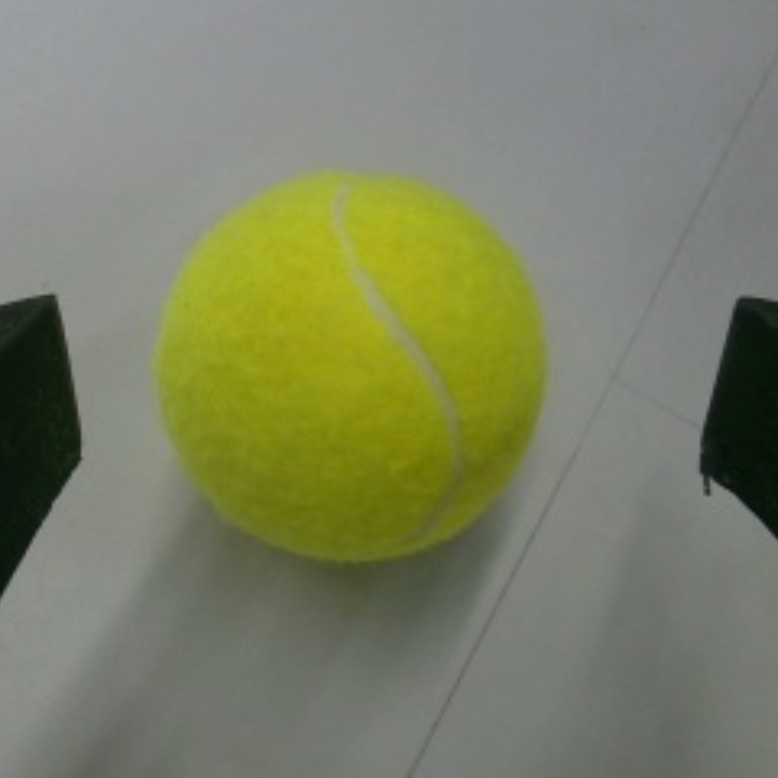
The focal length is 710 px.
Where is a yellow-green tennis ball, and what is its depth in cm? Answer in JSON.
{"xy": [354, 354], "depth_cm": 9.2}
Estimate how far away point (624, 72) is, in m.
0.228
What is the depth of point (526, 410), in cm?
10.7
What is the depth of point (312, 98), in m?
0.206
